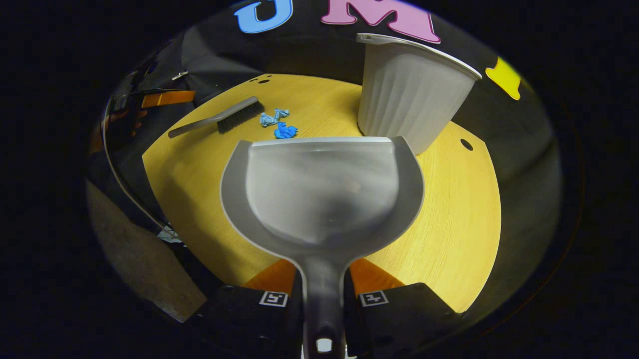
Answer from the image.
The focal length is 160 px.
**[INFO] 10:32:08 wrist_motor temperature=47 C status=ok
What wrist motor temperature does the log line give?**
47 C

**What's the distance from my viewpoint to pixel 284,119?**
The camera sees pixel 284,119 at a depth of 36.0 cm.

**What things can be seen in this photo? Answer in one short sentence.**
A dustpan, a brush, a bin and some crumpled blue bits are in view with a wooden table, and there are colourful letters behind.

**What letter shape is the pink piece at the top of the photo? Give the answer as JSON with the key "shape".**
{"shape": "M"}

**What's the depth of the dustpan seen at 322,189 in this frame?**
Looking through the camera, the dustpan seen at 322,189 is about 17.6 cm away.

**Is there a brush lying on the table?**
Yes, there is.

